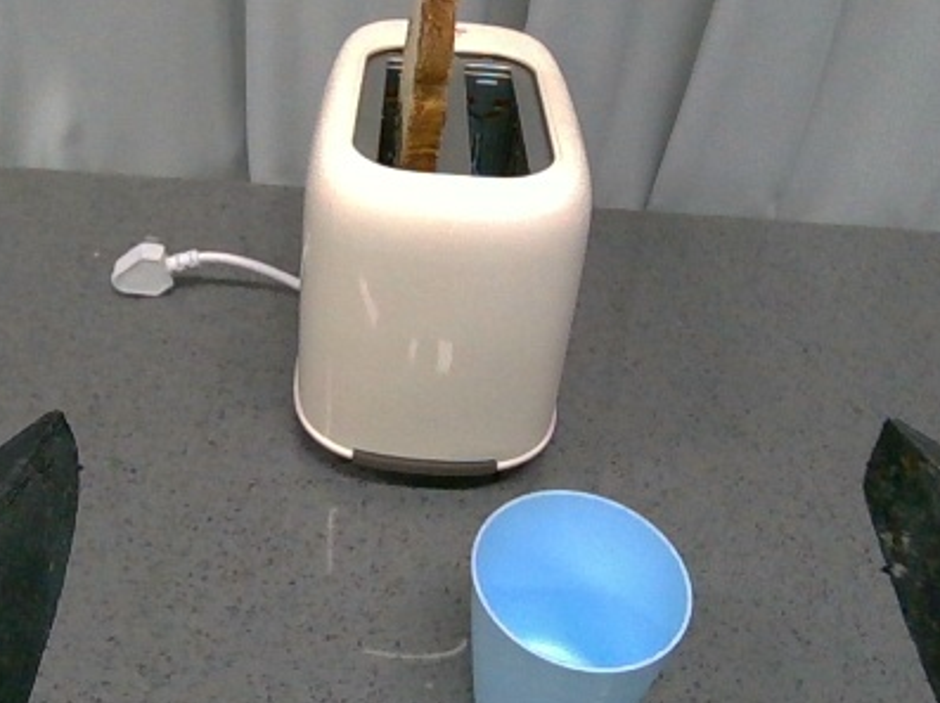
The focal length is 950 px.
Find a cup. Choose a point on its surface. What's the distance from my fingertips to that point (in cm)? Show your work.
Where the fingertips would meet: pixel (473, 448), depth: about 10.2 cm
Cup: pixel (581, 583), depth: about 38.3 cm
Forward = object depth - fingertip depth = 38.3 - 10.2 = 28.1 cm
Right of the fingertips: about 7.2 cm
Down from the fingertips: about 10.6 cm
Straight-line distance = sqrt(forward^2 + right^2 + down^2) = sqrt(28.1^2 + 7.2^2 + 10.6^2) = 30.9 cm
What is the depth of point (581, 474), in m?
0.493
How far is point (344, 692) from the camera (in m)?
0.385
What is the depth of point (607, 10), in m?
0.640
